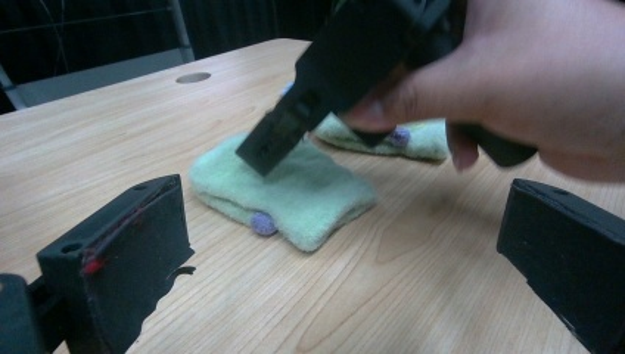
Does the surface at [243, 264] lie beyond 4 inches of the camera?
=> yes
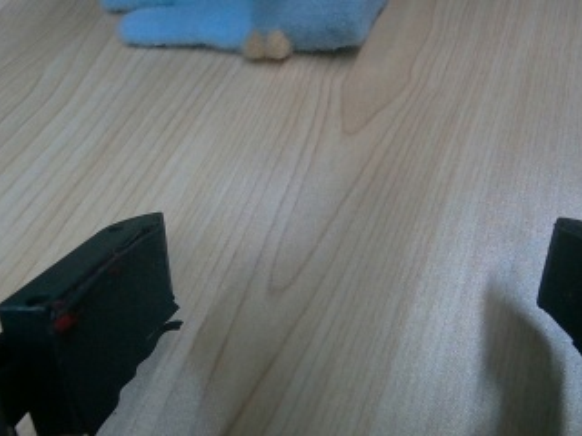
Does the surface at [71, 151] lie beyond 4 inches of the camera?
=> yes
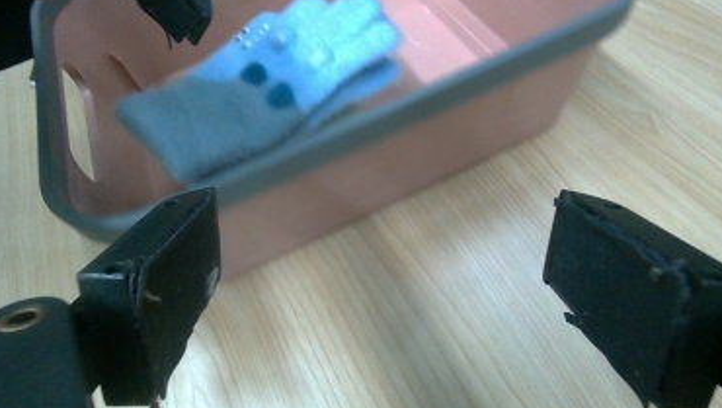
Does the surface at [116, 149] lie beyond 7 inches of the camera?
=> yes
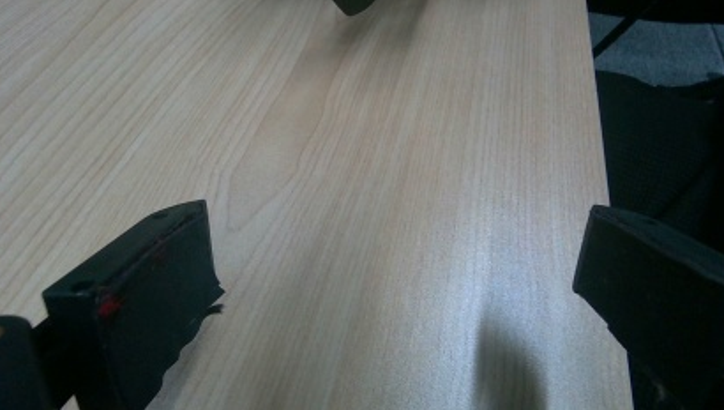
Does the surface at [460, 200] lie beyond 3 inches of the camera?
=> yes
